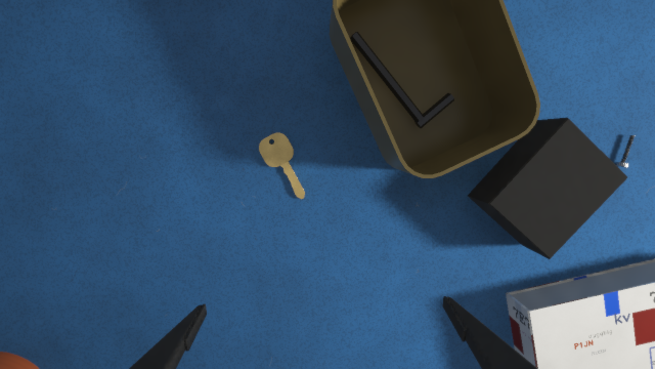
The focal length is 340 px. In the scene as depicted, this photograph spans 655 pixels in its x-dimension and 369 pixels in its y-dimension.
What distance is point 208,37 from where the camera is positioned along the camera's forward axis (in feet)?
0.801

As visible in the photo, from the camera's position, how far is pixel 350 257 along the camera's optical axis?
0.269 meters

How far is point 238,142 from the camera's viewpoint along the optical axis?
10.03 inches

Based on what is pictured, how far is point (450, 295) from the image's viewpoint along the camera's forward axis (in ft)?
0.907

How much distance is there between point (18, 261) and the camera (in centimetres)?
26.1

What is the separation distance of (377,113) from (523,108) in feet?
0.313

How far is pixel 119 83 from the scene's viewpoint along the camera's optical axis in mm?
246

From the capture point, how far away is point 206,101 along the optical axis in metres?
0.250

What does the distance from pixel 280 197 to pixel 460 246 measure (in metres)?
0.147

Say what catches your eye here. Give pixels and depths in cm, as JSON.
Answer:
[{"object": "bolt", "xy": [625, 153], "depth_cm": 26.1}, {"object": "box", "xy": [548, 186], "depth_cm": 23.1}, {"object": "bin", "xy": [433, 69], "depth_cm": 24.9}, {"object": "hex key", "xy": [397, 88], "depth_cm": 24.4}]

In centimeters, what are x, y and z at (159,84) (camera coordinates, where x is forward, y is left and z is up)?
(24.7, 12.2, 7.2)

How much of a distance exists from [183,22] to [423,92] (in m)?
0.180

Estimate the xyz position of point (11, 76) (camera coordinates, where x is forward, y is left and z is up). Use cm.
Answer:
(24.3, 22.6, 7.7)

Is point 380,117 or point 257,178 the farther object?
point 257,178

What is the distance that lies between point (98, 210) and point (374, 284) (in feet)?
0.720

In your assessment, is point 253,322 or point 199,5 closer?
point 199,5

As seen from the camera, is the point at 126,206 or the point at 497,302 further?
the point at 497,302

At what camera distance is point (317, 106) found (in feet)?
0.830
